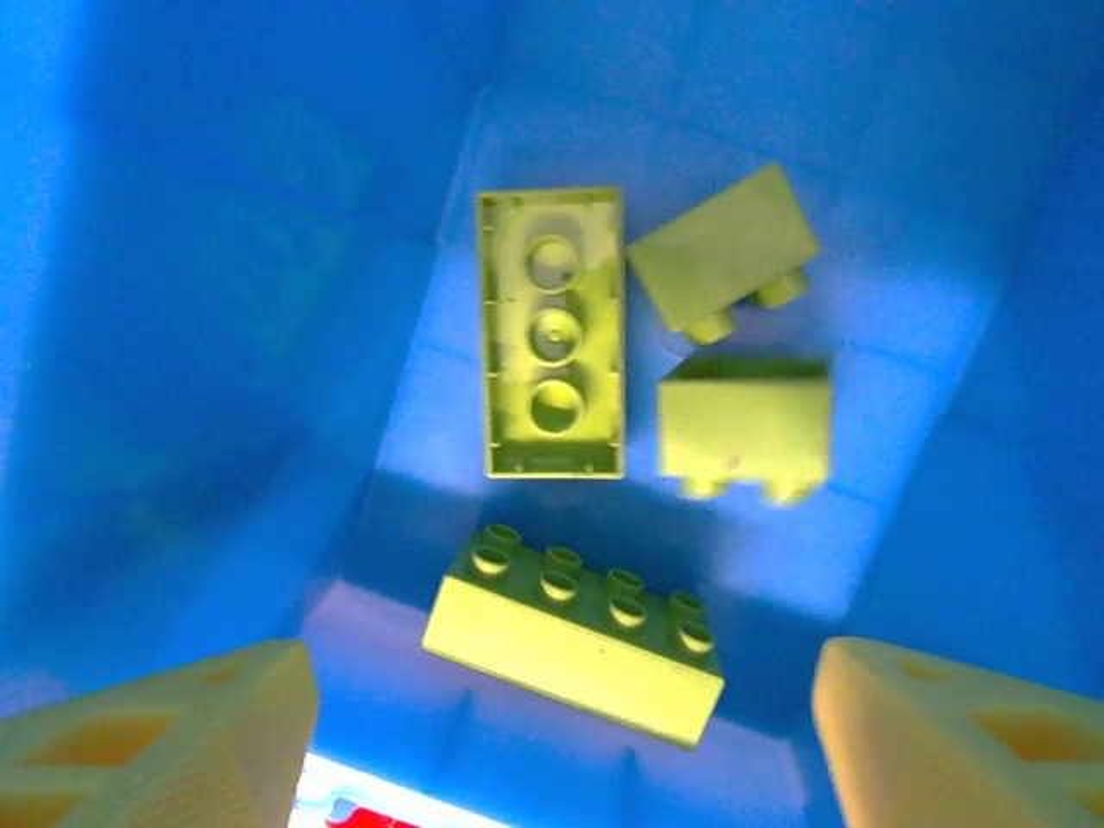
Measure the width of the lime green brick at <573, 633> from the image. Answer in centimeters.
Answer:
3.3cm.
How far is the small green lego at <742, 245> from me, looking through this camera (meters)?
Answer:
0.128m.
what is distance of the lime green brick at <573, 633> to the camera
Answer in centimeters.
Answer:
14.3cm.
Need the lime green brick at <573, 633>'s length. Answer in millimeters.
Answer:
63mm.
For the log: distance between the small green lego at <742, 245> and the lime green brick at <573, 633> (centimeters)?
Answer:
8.6cm.
